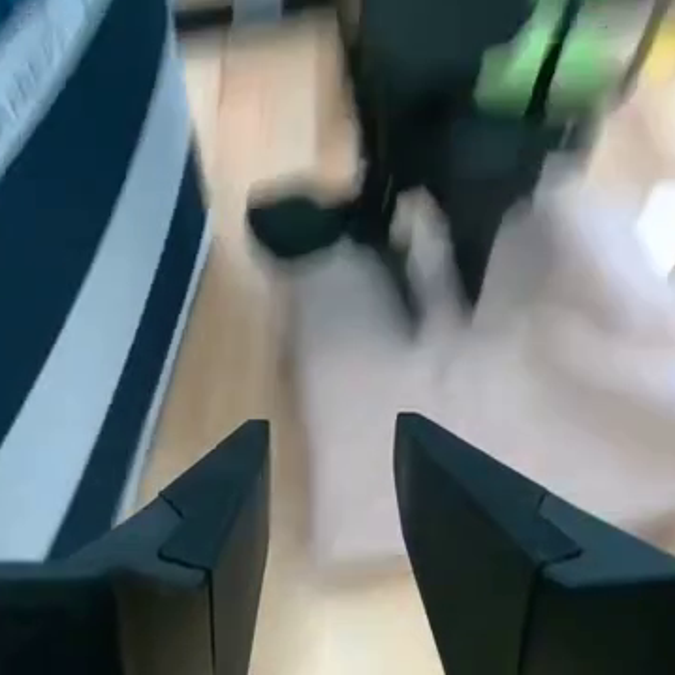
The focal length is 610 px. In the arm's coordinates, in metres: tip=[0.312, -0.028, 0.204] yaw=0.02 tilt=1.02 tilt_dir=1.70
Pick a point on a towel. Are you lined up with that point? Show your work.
Towel: at (578, 375)
Spot straight below the gripper: (392, 666)
Error right in the image ≈ 0.115 m
Error up in the image ≈ 0.137 m
Image right, in the arm's axes = (cos(yaw), sin(yaw)) = (cos(0.02), sin(0.02)) = (1.000, 0.020)
Image up, in the arm's axes = (-sin(yaw), cos(yaw)) = (-0.020, 1.000)
Move = error right × image right + error up × image up = 0.115 × (1.000, 0.020) + 0.137 × (-0.020, 1.000) = (0.112, 0.139) m
Goal = tip + move = (0.312, -0.028) + (0.112, 0.139) = (0.424, 0.111) m
Distance to move = √(0.112² + 0.139²) = 0.179 m
Lined up (within 0.02 m)? 0.179 ≥ 0.02, so no
